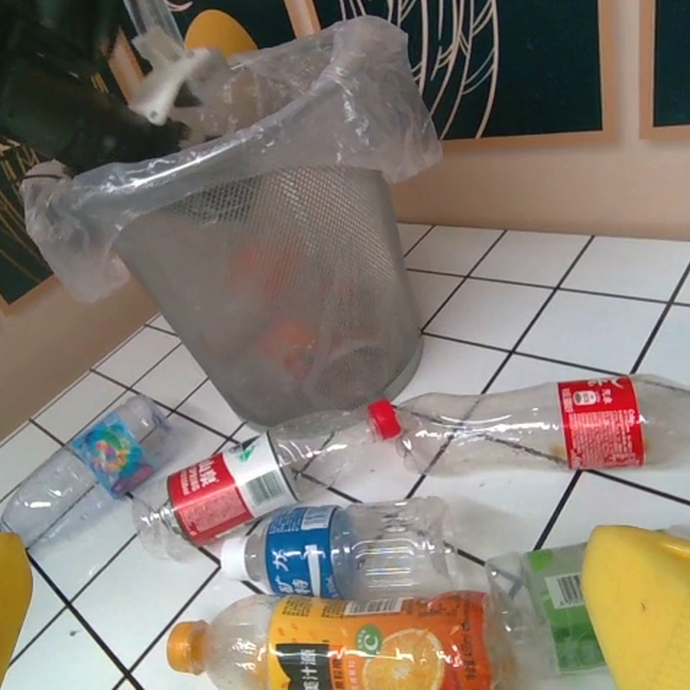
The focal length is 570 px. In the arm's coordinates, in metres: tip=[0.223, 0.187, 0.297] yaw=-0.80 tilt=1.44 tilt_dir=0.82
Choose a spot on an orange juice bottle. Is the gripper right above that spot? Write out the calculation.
Orange juice bottle: at (386, 647)
Spot straight below the gripper: below the image
Error right in the image ≈ -0.030 m
Error up in the image ≈ 0.103 m
Image right, in the arm's axes = (cos(yaw), sin(yaw)) = (cos(-0.80), sin(-0.80)) = (0.697, -0.717)
Image up, in the arm's axes = (-sin(yaw), cos(yaw)) = (0.717, 0.697)
Move = error right · image right + error up · image up = -0.030 · (0.697, -0.717) + 0.103 · (0.717, 0.697) = (0.053, 0.093) m
Goal = tip + move = (0.223, 0.187) + (0.053, 0.093) = (0.276, 0.280) m
Length of the move = √(0.053² + 0.093²) = 0.107 m
Lined up (within 0.02 m)? 0.107 ≥ 0.02, so no
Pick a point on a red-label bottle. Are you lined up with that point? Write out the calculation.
Red-label bottle: at (220, 488)
Spot straight below the gripper: below the image
Error right in the image ≈ -0.141 m
Error up in the image ≈ 0.245 m
Image right, in the arm's axes = (cos(yaw), sin(yaw)) = (cos(-0.80), sin(-0.80)) = (0.697, -0.717)
Image up, in the arm's axes = (-sin(yaw), cos(yaw)) = (0.717, 0.697)
Move = error right · image right + error up · image up = -0.141 · (0.697, -0.717) + 0.245 · (0.717, 0.697) = (0.077, 0.272) m
Goal = tip + move = (0.223, 0.187) + (0.077, 0.272) = (0.300, 0.459) m
Length of the move = √(0.077² + 0.272²) = 0.283 m
Lined up (within 0.02 m)? 0.283 ≥ 0.02, so no
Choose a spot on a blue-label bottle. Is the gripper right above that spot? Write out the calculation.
Blue-label bottle: at (336, 547)
Spot straight below the gripper: below the image
Error right in the image ≈ -0.053 m
Error up in the image ≈ 0.172 m
Image right, in the arm's axes = (cos(yaw), sin(yaw)) = (cos(-0.80), sin(-0.80)) = (0.697, -0.717)
Image up, in the arm's axes = (-sin(yaw), cos(yaw)) = (0.717, 0.697)
Move = error right · image right + error up · image up = -0.053 · (0.697, -0.717) + 0.172 · (0.717, 0.697) = (0.086, 0.158) m
Goal = tip + move = (0.223, 0.187) + (0.086, 0.158) = (0.309, 0.345) m
Length of the move = √(0.086² + 0.158²) = 0.180 m
Lined up (within 0.02 m)? 0.180 ≥ 0.02, so no
